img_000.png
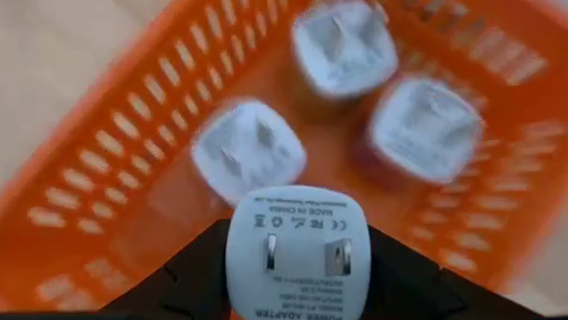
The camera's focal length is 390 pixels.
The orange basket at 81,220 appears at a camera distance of 4.7 in.
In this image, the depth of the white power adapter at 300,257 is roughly 3.4 in.
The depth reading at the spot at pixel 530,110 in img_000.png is 5.2 in.
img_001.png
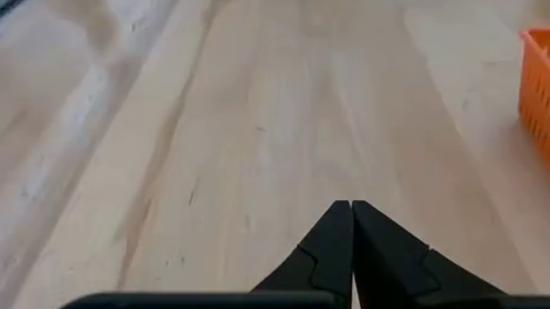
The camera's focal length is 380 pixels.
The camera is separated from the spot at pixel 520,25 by 13.3 in.
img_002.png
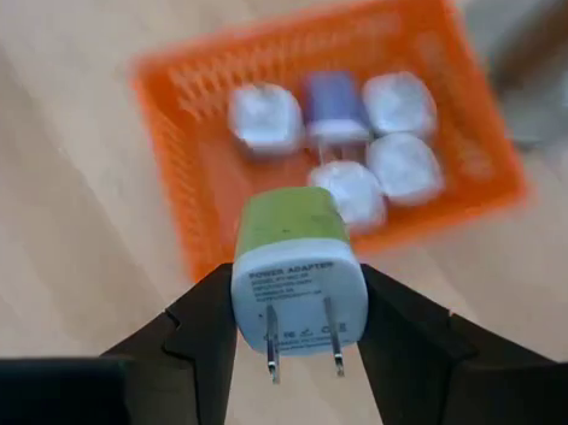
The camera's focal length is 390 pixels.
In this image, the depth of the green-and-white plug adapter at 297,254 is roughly 3.2 in.
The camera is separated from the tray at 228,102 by 8.4 in.
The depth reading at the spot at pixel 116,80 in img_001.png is 13.0 in.
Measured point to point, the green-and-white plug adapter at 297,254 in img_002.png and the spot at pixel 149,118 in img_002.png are 5.1 in apart.
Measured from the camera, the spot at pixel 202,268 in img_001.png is 7.8 in away.
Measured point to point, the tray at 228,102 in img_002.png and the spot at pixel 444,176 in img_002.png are 4.8 in apart.
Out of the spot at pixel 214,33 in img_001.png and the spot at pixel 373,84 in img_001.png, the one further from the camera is the spot at pixel 214,33 in img_001.png.
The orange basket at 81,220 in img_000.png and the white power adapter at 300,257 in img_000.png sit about 3.0 in from each other.
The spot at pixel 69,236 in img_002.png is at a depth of 8.8 in.
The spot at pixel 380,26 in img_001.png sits 14.1 in from the camera.
